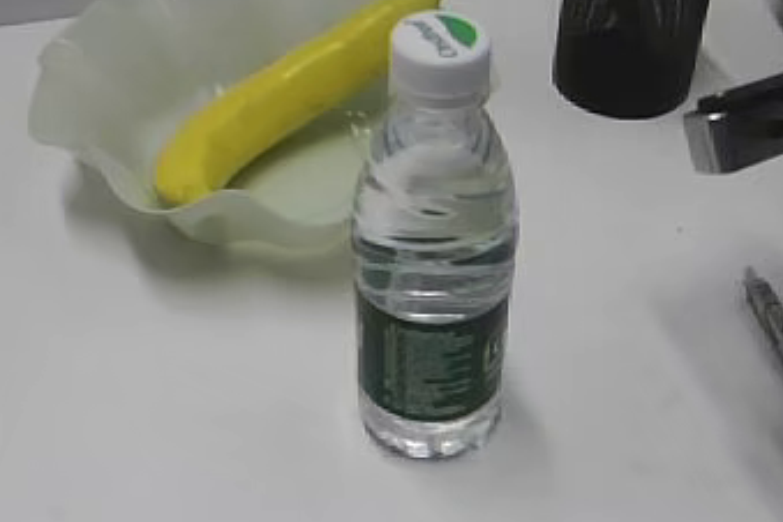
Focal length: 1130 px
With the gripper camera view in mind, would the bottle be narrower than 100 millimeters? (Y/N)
Y
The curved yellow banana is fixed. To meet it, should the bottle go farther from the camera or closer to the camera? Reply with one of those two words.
farther
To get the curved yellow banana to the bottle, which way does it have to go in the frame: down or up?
down
